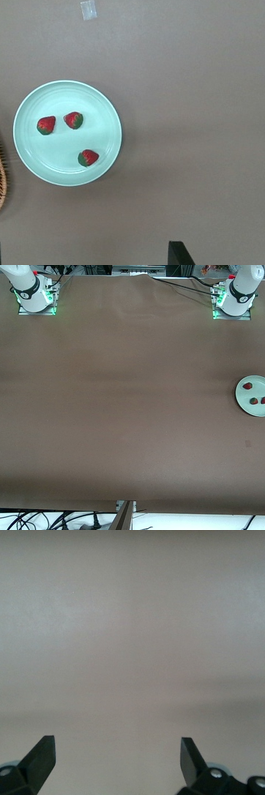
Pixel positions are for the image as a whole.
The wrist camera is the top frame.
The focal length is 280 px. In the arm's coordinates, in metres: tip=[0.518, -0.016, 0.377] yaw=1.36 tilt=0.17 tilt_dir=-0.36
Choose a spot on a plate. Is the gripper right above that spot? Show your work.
Plate: pixel (58, 162)
Where the gripper would land: (102, 121)
Gap right in the picture ~ -0.086 m
Gap up in the picture ~ -0.080 m
Picture right, in the arm's axes = (cos(yaw), sin(yaw)) = (cos(1.36), sin(1.36)) = (0.209, 0.978)
Picture up, in the arm's axes = (-sin(yaw), cos(yaw)) = (-0.978, 0.209)
Move = gap right * picture right + gap up * picture up = -0.086 * (0.209, 0.978) + (-0.080) * (-0.978, 0.209) = (0.060, -0.101) m
New position = tip + move = (0.518, -0.016) + (0.060, -0.101) = (0.578, -0.117) m
Length of the move = sqrt(0.060**2 + (-0.101)**2) = 0.117 m
Lined up (within 0.02 m)? 0.117 >= 0.02, so no
